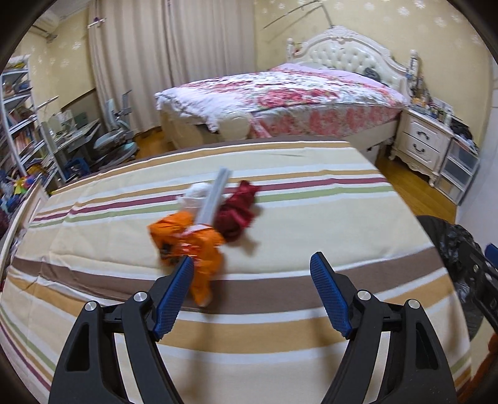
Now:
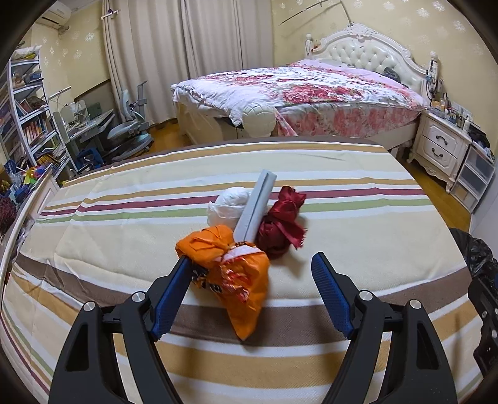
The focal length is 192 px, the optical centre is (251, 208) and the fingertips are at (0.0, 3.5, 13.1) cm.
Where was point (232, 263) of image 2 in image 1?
[188, 237]
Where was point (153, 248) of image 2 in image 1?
[135, 239]
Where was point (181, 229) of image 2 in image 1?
[156, 219]
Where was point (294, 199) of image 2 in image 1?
[249, 191]
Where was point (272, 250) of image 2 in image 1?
[228, 232]
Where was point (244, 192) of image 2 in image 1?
[207, 186]
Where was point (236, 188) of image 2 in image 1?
[200, 184]
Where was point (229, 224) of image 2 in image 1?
[192, 212]
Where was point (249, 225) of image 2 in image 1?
[207, 211]
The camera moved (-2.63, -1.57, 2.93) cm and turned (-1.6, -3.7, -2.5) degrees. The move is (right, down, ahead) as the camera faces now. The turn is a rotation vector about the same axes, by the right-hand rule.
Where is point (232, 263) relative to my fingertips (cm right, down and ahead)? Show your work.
Match in image 1: (188, 237)
Lens distortion: small
Without the rotation = (188, 237) rotated by (1.6, 3.7, 2.5) degrees = (201, 229)
Shift in y = 229 - 263 = -34 px
Pixels from centre = 229 - 208 = 21 px
Depth = (focal length · move down - pixels from centre · move ahead) / shift = (192 · (-1.57) - 21 · 2.93) / (-34) = (-301.44 - 61.53) / (-34) = -362.97 / (-34) = 10.7 cm
Right of the camera = (x - centre x) · depth / focal length = (232 - 251) · 10.7 / 192 = -1.1 cm
Down from the camera = (y - centre y) · depth / focal length = (263 - 208) · 10.7 / 192 = 3.1 cm
From the fingertips = (right, down, depth) - fingertips = (-1.1, 3.1, 10.7) - (0.0, 3.5, 13.1) = (-1.1, -0.4, -2.4) cm
Between the fingers? yes
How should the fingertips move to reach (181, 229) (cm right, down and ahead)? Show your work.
Match in image 1: (156, 219)
Lens distortion: too large to triangulate
Depth ≈ 18.2 cm
Right of the camera ≈ -7.0 cm
Down from the camera ≈ 2.1 cm
From the fingertips = (right, down, depth) - fingertips = (-7.0, 2.1, 18.2) - (0.0, 3.5, 13.1) = (-7.0, -1.4, 5.1) cm
Between the fingers? no
